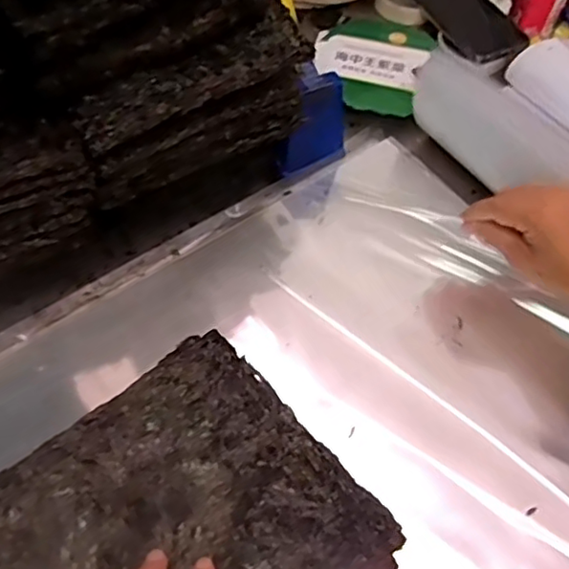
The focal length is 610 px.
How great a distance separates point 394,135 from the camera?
0.641 m

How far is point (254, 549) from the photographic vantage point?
0.338 metres

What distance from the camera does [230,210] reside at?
1.907 feet

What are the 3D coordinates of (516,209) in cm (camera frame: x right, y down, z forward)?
(16.8, -5.2, 46.6)

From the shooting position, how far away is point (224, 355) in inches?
15.40

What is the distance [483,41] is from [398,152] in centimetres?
19.3

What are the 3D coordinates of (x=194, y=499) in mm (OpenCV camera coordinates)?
(-55, 130, 356)

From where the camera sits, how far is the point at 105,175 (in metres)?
0.454

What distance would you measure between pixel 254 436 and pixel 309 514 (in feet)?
0.185

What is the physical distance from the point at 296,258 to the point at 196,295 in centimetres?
10.1

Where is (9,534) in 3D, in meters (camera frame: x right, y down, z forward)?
(-0.155, 0.141, 0.327)

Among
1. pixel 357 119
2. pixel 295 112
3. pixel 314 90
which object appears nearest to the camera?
pixel 295 112

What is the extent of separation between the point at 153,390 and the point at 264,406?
72 millimetres

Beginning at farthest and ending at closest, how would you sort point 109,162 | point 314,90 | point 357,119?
point 357,119
point 314,90
point 109,162

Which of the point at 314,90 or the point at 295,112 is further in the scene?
the point at 314,90

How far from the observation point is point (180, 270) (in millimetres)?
547

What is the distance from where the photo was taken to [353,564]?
330mm

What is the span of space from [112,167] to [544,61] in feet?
1.521

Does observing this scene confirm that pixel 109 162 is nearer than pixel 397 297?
Yes

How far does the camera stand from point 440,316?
564 mm

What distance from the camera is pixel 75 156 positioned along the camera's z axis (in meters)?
0.420

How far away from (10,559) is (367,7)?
706 mm

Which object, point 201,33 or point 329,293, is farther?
point 329,293
